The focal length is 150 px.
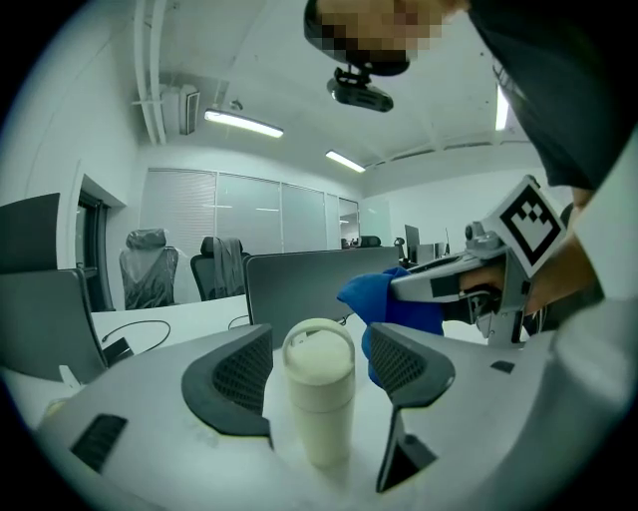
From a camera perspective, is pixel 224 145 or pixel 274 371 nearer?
pixel 274 371

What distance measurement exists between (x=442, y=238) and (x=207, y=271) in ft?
13.99

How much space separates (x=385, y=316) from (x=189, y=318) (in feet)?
2.44

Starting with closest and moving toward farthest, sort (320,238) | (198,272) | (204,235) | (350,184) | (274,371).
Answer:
1. (274,371)
2. (198,272)
3. (204,235)
4. (320,238)
5. (350,184)

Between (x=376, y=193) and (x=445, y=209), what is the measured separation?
1968 mm

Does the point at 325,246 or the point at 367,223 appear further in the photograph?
the point at 367,223

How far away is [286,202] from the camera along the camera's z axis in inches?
112.90

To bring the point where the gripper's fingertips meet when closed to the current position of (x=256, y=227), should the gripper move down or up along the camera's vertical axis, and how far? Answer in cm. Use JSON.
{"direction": "up", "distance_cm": 51.1}

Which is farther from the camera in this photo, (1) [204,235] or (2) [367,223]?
(2) [367,223]

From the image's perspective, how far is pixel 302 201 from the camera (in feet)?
10.20

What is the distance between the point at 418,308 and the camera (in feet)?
0.51

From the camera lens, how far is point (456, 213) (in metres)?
2.74

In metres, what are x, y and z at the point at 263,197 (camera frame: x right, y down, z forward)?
(-1.088, -1.026, 2.557)

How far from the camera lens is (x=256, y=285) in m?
0.32

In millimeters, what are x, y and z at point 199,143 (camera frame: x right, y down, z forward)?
(-2044, -1825, 1735)

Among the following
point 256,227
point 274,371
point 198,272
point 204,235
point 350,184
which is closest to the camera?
point 274,371

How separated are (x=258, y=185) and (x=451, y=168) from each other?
4.34 meters

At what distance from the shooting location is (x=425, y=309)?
15.2 centimetres

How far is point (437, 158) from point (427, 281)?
4.59m

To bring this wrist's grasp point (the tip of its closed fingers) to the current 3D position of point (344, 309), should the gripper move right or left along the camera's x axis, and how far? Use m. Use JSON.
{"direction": "right", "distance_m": 0.069}

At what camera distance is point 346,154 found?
364.3 centimetres

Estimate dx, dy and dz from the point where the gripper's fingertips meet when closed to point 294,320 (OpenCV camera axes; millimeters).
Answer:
(-85, 130, 271)

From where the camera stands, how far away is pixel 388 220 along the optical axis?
13.031 feet

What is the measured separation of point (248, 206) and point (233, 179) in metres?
0.54

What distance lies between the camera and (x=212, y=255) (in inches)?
41.98

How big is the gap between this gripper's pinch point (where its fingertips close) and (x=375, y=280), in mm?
83

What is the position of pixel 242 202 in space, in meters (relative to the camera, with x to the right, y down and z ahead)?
(-1.372, -0.871, 2.319)
